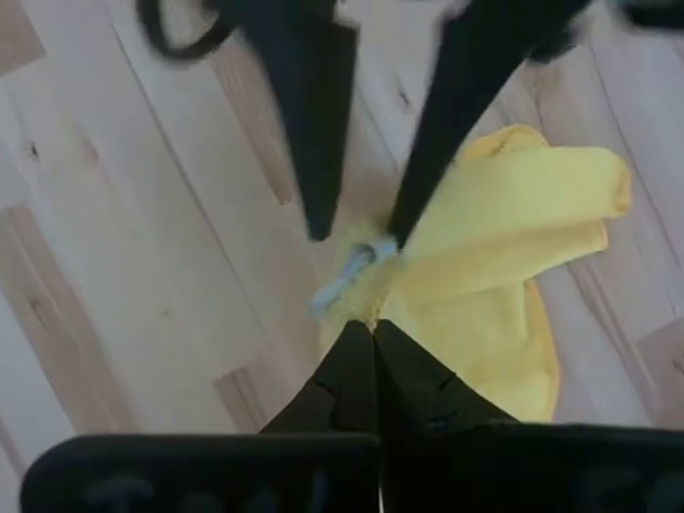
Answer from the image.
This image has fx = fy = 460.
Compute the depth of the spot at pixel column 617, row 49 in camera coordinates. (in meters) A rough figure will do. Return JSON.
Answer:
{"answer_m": 0.32}
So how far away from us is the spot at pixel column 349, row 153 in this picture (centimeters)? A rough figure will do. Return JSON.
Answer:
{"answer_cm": 30}
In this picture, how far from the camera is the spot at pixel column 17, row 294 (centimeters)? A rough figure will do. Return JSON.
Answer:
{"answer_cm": 27}
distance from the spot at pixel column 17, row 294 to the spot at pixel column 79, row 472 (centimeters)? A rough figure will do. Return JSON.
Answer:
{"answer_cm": 30}
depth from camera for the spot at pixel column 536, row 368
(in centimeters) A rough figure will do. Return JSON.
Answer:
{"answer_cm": 30}
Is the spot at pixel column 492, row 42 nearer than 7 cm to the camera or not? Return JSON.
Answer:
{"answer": false}
